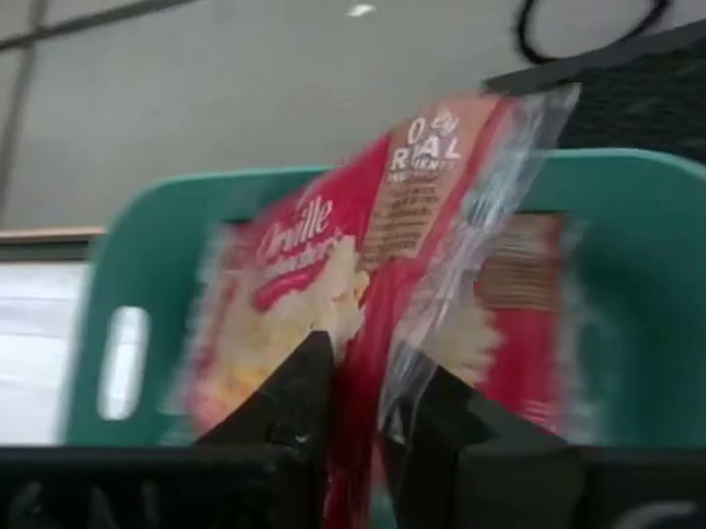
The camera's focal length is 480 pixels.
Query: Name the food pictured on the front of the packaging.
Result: Popcorn
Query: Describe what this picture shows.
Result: A dark gripper holds a red snack bag with clear plastic edges over a green plastic bin that has another similar bag in it.
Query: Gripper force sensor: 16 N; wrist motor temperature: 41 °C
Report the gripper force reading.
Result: The gripper force reading is 16 N.
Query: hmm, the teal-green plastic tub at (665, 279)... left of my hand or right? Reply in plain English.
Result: Going by the photo, right.
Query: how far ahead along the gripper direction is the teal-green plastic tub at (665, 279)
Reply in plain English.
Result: Still 3.1 in.
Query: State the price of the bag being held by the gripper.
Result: Can't tell from the photo
